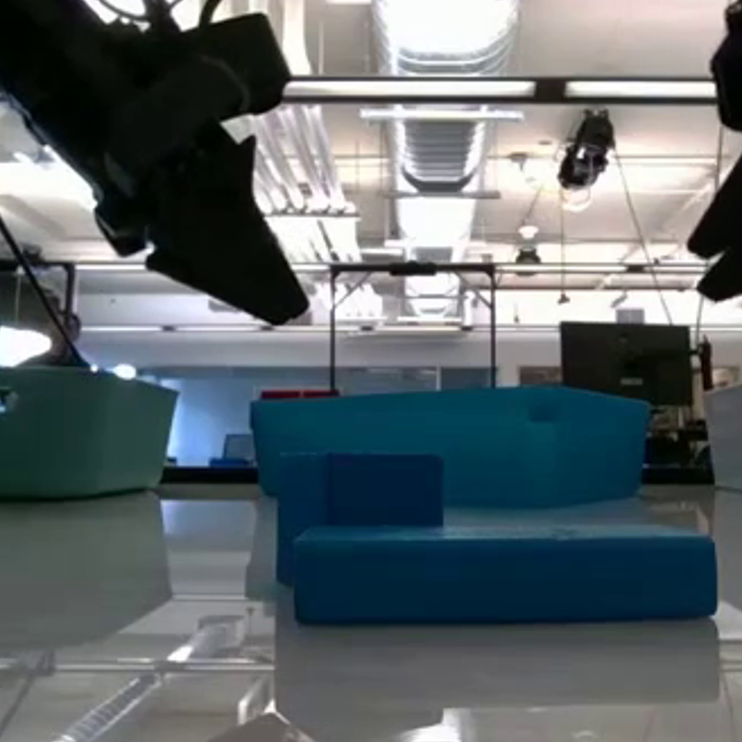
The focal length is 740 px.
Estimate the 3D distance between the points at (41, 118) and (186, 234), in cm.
8.2
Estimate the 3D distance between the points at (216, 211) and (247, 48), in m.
0.080
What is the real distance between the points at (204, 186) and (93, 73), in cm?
7.0
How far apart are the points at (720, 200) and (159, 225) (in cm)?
22.3
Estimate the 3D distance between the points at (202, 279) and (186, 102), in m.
0.126
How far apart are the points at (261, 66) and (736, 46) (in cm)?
21.5
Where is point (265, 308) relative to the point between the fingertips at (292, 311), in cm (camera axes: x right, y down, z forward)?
-1.7, -0.2, 1.5
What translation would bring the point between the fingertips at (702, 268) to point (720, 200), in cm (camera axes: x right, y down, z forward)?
0.3, -2.5, -1.1
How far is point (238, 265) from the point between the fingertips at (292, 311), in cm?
4.7
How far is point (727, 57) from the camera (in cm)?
33.9
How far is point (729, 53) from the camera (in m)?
0.337
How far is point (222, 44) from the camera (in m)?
0.333
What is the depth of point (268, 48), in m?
0.341
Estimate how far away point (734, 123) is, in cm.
36.6
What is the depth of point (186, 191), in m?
0.295
